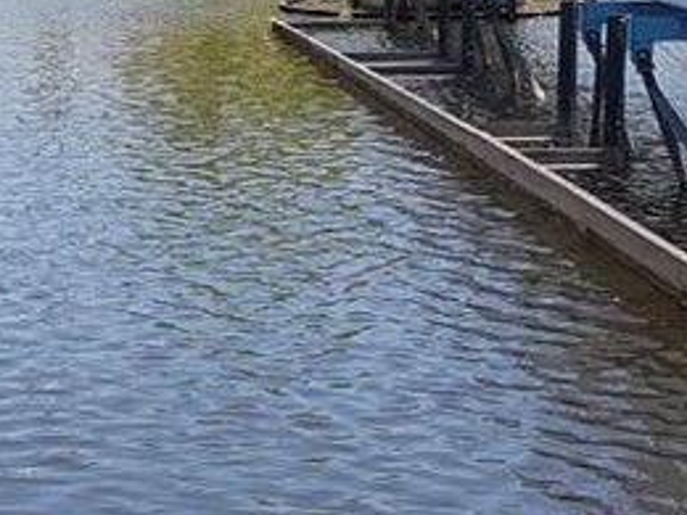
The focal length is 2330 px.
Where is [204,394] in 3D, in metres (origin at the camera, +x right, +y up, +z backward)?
(-0.71, -0.70, -11.89)

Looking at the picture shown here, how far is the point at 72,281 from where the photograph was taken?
14.5 metres

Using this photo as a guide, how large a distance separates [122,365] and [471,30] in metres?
14.7

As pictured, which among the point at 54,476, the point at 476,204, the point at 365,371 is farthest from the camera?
the point at 476,204

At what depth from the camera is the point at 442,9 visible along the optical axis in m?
26.4

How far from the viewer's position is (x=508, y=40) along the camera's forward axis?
82.8 feet

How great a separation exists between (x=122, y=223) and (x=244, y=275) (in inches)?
77.9

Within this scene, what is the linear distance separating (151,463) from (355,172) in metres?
8.54

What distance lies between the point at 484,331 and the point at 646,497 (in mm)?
3125

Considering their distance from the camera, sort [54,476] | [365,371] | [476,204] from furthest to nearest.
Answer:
[476,204], [365,371], [54,476]

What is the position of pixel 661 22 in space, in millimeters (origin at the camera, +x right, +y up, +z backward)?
(2334, 1729, -17204)

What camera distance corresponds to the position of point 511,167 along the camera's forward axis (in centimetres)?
1834

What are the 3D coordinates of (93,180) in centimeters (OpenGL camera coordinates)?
(-197, 60, -1828)

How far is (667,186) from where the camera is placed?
1832 centimetres

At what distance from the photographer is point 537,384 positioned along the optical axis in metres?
12.3

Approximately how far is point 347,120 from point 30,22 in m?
9.37

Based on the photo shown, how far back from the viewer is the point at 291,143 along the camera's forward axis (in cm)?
2049

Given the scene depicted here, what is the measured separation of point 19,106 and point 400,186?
5301 mm

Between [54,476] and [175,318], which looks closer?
[54,476]

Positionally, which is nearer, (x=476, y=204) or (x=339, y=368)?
(x=339, y=368)

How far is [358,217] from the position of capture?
55.7 feet

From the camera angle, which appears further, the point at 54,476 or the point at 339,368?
the point at 339,368

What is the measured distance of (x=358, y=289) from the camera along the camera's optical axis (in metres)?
14.4
